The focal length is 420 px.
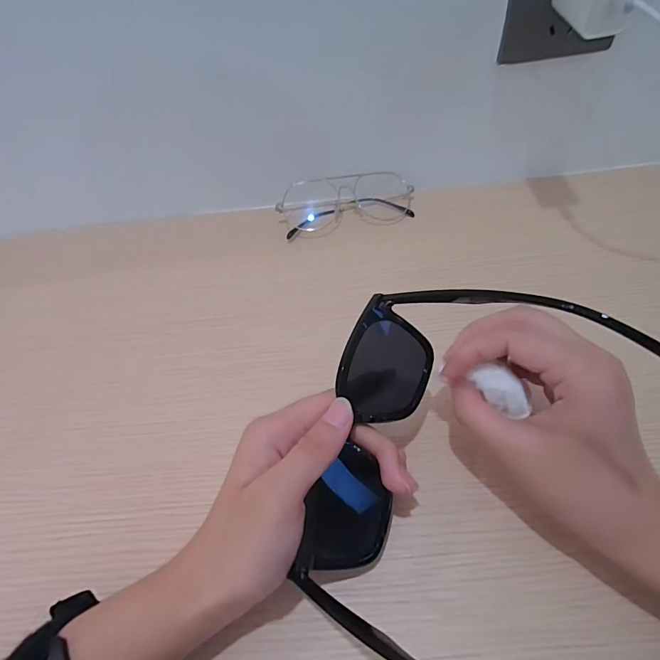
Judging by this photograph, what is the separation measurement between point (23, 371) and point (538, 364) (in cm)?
36.0

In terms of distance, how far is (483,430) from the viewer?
0.218 metres

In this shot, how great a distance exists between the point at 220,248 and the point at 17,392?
197 millimetres

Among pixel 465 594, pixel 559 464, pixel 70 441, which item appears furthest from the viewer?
pixel 70 441

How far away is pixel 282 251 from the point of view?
1.284 feet

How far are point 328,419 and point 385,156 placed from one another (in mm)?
687

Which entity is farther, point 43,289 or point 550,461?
point 43,289

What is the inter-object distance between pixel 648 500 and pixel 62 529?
322 millimetres

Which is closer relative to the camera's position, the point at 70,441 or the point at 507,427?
the point at 507,427

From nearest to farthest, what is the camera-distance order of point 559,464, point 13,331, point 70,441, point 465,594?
point 559,464 → point 465,594 → point 70,441 → point 13,331

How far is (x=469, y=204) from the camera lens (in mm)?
410

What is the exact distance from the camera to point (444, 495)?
0.828 feet

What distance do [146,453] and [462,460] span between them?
0.211m

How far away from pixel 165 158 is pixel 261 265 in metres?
0.550

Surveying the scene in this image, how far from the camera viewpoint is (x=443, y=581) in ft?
0.748

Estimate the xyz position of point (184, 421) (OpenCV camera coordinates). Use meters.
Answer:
(-0.104, 0.065, 0.299)

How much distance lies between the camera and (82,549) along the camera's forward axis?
0.254m

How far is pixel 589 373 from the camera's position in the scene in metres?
0.193

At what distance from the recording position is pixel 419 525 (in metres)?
0.245

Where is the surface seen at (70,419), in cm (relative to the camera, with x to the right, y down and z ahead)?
(-18.8, 6.5, 30.2)

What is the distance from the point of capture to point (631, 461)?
193 mm

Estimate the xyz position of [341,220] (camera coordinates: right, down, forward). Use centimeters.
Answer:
(1.1, -10.7, 41.0)

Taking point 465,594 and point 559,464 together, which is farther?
point 465,594
